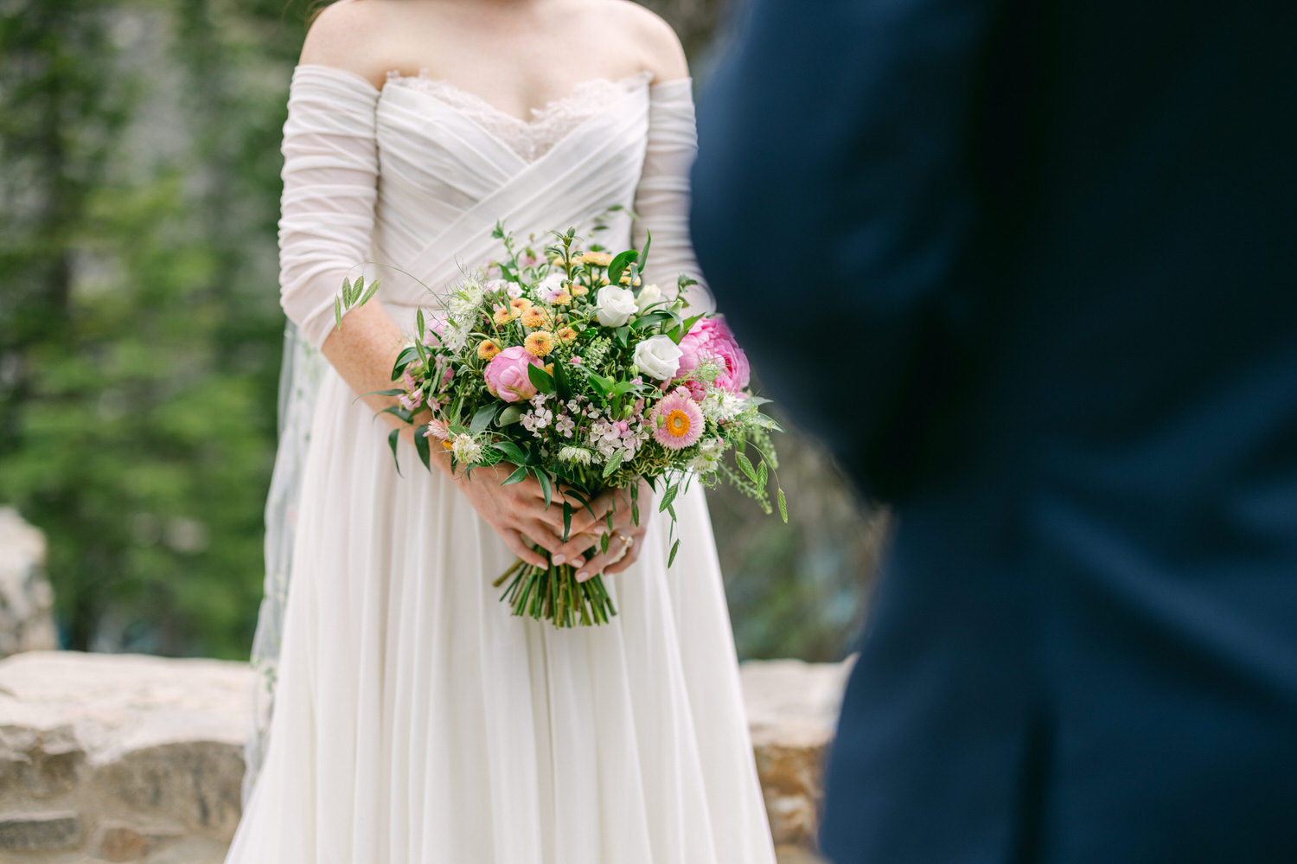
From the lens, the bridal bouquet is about 1.48 metres away.
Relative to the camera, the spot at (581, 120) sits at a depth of 1.70 metres.
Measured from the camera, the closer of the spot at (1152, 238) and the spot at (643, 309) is the spot at (1152, 238).
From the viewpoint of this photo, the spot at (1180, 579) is 0.87 metres away.
